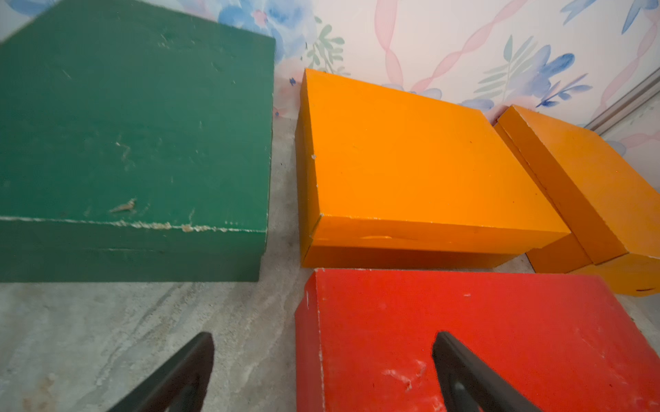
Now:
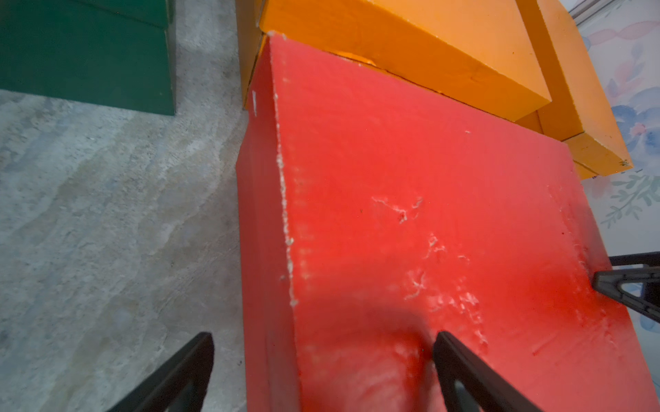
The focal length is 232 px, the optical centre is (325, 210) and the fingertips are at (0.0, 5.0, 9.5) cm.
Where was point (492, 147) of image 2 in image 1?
[495, 303]
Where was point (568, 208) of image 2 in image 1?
[615, 352]
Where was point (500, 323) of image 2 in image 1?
out of view
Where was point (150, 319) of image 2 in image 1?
out of view
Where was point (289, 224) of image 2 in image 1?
[325, 401]
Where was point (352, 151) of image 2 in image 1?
[366, 337]
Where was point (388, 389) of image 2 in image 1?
out of view
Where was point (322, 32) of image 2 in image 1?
[349, 233]
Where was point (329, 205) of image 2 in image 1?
[351, 383]
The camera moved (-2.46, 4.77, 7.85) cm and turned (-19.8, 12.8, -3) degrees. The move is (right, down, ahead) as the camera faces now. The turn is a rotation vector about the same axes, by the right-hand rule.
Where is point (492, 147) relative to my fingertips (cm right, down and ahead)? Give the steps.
Match in image 1: (495, 303)
Lens distortion: small
Without the rotation = (495, 303) rotated by (19.8, -12.8, 3) degrees = (415, 219)
Disparity in x = 415 - 492 = -77 px
Pixels from centre = 415 - 325 = 90 px
Depth = (focal length × move right - pixels from centre × move ahead) / disparity = (232 × (-2.46) - 90 × 7.85) / (-77) = (-570.72 - 706.5) / (-77) = -1277.22 / (-77) = 16.6 cm
Right of the camera ≈ 12.0 cm
Down from the camera ≈ -4.2 cm
Offset = (right, down, depth) - fingertips = (12.0, -4.2, 16.6) - (0.0, 5.0, 9.5) = (12.0, -9.2, 7.1) cm
Between the fingers? no
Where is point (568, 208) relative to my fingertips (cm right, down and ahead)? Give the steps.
Match in image 1: (615, 352)
Lens distortion: small
Without the rotation = (615, 352) rotated by (19.8, -12.8, 3) degrees = (483, 251)
Disparity in x = 483 - 568 = -85 px
Pixels from centre = 483 - 325 = 158 px
Depth = (focal length × move right - pixels from centre × move ahead) / disparity = (232 × (-2.46) - 158 × 7.85) / (-85) = (-570.72 - 1240.3) / (-85) = -1811.02 / (-85) = 21.3 cm
Right of the camera = (x - centre x) × depth / focal length = (568 - 325) × 21.3 / 232 = 22.3 cm
Down from the camera = (y - centre y) × depth / focal length = (208 - 210) × 21.3 / 232 = -0.2 cm
Offset = (right, down, depth) - fingertips = (22.3, -0.2, 21.3) - (0.0, 5.0, 9.5) = (22.3, -5.2, 11.8) cm
Between the fingers? no
